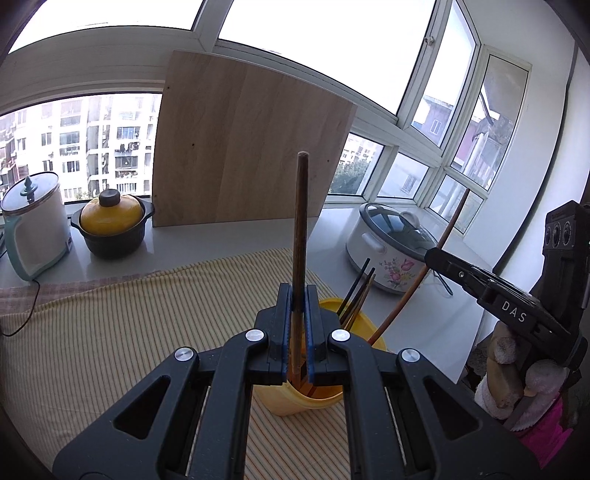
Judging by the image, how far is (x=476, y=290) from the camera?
0.391 feet

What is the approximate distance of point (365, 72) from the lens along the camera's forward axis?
2.202 ft

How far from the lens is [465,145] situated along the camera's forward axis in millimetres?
1244

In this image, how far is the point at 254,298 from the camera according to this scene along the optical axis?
0.417m

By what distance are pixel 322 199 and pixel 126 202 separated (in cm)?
59.7

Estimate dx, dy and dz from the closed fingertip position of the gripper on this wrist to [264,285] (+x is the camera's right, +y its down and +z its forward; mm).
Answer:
(-63, 73, 321)

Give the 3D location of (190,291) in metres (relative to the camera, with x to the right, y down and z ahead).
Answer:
(-0.192, 0.106, 0.374)

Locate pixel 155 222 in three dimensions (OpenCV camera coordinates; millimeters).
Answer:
(-340, -24, 474)

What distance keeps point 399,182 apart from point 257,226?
1.049 metres

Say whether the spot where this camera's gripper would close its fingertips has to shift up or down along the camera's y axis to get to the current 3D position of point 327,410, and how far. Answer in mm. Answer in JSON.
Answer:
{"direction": "down", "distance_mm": 234}

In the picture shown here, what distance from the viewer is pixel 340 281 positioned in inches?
21.53

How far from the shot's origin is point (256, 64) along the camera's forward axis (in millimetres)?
402

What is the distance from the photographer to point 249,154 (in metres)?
0.527

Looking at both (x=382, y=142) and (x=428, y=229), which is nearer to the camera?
(x=382, y=142)

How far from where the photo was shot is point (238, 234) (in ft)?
1.882

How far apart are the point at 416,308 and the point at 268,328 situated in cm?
60.8

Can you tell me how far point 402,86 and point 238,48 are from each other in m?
0.783

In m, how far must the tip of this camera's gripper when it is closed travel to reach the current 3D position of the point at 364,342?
0.063

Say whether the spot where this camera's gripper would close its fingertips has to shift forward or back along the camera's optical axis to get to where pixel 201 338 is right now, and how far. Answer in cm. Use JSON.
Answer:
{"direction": "forward", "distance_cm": 17.7}

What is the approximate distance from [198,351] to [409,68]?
4.116 ft

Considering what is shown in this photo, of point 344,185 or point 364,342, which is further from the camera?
point 344,185

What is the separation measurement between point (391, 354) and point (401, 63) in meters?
1.106

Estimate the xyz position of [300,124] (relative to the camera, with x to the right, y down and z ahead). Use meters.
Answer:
(0.013, -0.287, 0.557)

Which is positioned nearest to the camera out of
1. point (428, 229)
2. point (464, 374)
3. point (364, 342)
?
point (364, 342)

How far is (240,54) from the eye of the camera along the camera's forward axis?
415 millimetres

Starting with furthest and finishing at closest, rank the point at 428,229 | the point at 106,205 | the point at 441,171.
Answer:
the point at 441,171 → the point at 428,229 → the point at 106,205

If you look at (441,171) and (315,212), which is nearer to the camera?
(315,212)
